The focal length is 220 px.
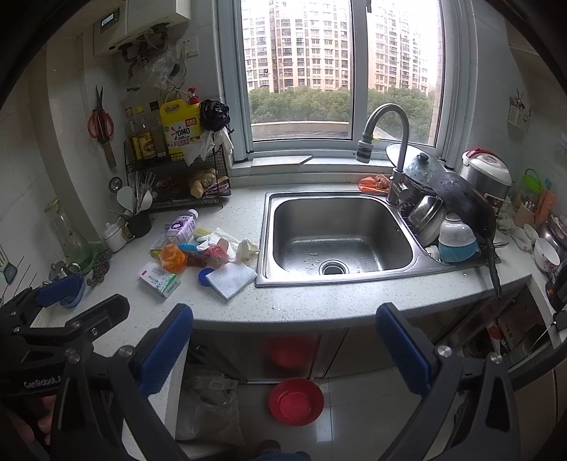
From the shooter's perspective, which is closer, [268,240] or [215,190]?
[268,240]

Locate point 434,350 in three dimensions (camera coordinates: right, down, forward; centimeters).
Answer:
(5.9, 4.3, 6.3)

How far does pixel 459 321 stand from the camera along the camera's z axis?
0.57m

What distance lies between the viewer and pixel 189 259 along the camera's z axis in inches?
20.36

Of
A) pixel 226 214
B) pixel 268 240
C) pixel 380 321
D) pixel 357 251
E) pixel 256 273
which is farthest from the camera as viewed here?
pixel 357 251

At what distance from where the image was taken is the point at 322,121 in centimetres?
77.7

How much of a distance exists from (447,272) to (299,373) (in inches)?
26.07

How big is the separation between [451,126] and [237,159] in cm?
99.7

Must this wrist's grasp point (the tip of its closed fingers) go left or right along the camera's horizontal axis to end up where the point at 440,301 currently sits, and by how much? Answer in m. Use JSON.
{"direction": "right", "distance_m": 0.349}

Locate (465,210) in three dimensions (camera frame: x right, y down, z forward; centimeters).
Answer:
(47.0, -8.2, 41.8)

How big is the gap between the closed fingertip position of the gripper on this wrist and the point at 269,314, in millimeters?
295

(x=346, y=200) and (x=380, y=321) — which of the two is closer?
(x=380, y=321)

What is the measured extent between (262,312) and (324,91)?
805mm

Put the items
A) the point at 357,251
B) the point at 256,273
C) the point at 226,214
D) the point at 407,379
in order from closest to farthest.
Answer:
1. the point at 407,379
2. the point at 256,273
3. the point at 226,214
4. the point at 357,251

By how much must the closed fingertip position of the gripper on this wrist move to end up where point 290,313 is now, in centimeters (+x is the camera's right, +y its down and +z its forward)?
(0.9, 10.2, 27.5)

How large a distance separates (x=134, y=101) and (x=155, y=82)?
0.468 feet

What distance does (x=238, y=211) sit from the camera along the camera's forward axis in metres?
0.68

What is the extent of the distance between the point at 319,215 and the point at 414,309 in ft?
1.57

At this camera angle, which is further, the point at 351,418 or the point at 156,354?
the point at 351,418

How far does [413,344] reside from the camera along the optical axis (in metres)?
0.07

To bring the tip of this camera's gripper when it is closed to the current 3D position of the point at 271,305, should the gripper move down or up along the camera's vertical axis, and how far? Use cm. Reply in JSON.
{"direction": "down", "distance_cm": 9.1}

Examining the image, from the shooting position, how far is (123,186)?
61.8 centimetres

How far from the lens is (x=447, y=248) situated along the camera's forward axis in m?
0.46

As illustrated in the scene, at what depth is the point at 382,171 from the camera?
0.77 meters

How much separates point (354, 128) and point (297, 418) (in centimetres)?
124.6

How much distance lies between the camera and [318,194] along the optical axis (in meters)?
0.74

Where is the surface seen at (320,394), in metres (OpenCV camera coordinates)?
(0.139, 0.606, 0.697)
